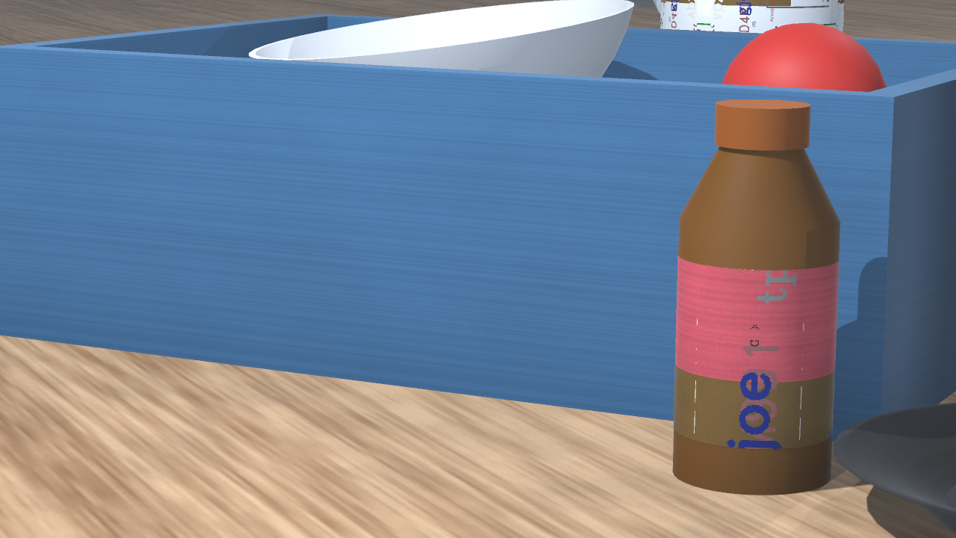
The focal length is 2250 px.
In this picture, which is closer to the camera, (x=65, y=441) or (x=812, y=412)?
(x=812, y=412)

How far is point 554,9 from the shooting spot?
102.8 cm

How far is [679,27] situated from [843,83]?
0.619ft

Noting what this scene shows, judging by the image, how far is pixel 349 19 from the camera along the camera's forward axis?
3.688 ft

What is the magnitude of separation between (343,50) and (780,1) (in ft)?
0.669

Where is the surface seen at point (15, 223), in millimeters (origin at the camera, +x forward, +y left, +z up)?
(926, 191, 19)

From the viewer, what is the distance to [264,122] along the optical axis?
863 mm

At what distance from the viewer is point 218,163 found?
876 millimetres

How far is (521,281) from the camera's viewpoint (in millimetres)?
823

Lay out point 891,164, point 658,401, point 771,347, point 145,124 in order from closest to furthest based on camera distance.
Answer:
point 771,347 → point 891,164 → point 658,401 → point 145,124

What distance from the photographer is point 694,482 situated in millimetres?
718

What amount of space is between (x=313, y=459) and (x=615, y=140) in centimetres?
15.8

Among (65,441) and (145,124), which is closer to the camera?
(65,441)

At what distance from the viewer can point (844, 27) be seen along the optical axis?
286.7cm

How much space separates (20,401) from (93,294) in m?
0.099

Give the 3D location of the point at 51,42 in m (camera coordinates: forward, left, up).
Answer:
(0.946, 0.179, 0.095)

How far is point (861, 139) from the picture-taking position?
0.756 meters
